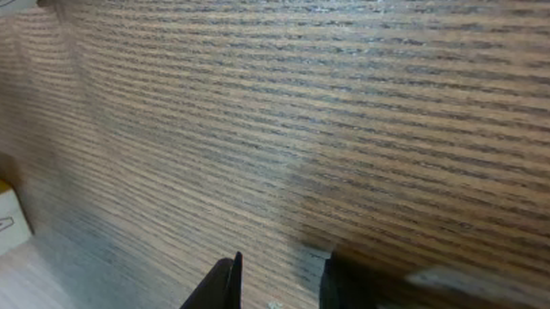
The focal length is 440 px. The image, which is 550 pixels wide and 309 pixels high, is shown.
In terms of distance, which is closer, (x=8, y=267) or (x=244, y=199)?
(x=244, y=199)

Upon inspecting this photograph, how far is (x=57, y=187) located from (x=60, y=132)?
35 mm

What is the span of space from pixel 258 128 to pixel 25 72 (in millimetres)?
105

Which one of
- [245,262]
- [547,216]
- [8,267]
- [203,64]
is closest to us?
[547,216]

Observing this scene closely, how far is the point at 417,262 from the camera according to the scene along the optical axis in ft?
0.270

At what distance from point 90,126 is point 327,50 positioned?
0.310ft

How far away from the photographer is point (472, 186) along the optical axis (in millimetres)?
68

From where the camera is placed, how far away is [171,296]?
15.7 centimetres

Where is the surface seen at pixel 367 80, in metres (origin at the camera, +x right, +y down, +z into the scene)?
(0.015, -0.012, 0.071)

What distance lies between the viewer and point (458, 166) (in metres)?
0.068

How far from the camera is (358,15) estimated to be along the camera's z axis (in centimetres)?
6.7

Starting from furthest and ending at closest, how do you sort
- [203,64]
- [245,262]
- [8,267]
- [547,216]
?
[8,267] → [245,262] → [203,64] → [547,216]

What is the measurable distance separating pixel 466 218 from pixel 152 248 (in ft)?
0.356

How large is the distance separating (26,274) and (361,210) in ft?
0.870

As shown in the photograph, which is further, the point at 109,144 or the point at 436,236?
the point at 109,144

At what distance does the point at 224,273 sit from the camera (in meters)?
0.086

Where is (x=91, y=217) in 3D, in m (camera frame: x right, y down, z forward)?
(-0.070, 0.024, 0.171)

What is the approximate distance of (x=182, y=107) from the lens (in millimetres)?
105

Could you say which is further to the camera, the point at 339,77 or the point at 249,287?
the point at 249,287

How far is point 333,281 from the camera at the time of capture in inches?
3.39

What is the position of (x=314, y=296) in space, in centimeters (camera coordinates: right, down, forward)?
(0.9, 3.3, 10.6)

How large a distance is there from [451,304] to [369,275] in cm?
1.7

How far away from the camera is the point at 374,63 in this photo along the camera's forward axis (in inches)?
2.70
